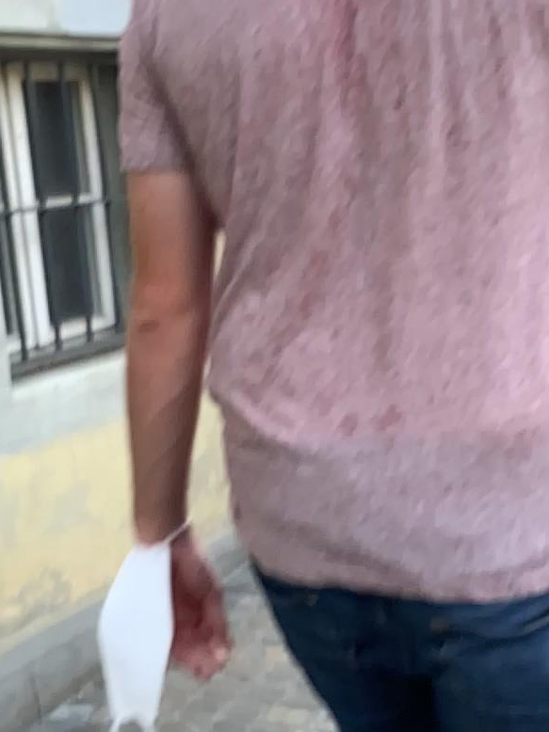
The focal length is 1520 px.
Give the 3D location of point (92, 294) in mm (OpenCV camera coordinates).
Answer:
(-476, -186, 3985)

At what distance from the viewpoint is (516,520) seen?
4.48 feet

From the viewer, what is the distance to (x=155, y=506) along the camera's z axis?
1.63 m

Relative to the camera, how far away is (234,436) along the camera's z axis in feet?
4.77

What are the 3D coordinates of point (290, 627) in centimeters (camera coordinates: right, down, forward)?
(2, 26, 151)

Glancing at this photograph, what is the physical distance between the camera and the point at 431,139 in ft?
4.38

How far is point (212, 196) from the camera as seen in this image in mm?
1437

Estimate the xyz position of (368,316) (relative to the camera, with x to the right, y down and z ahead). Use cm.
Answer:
(8, -4, 137)

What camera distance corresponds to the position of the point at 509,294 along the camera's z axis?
1355 mm

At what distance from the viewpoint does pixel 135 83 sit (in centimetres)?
145

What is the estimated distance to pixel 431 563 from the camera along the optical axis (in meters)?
1.37

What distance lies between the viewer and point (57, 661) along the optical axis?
3431 millimetres
